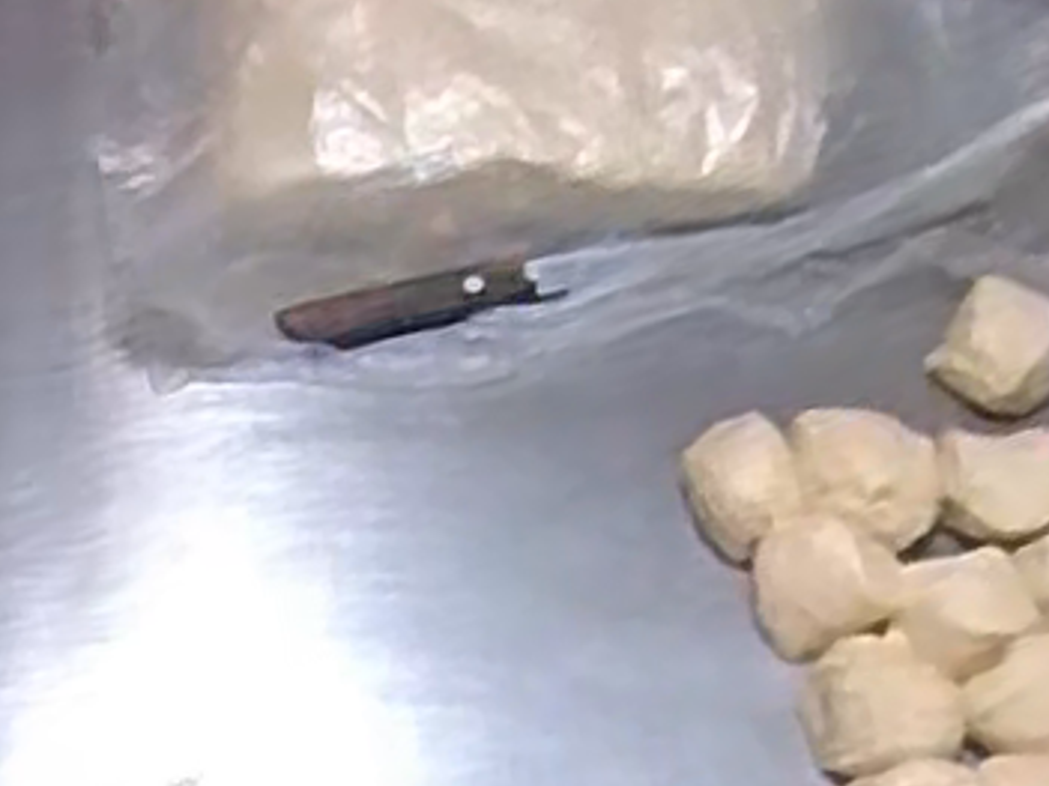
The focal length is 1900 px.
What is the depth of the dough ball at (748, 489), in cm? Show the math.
Endpoints: (700, 433), (748, 567)
True size ≈ 4.8 cm
Size in pixels = √((748 − 700)² + (567 − 433)²) = 142 px
Depth = focal length × true size ÷ size in pixels = 1900 × 4.8 ÷ 142 = 64.2 cm
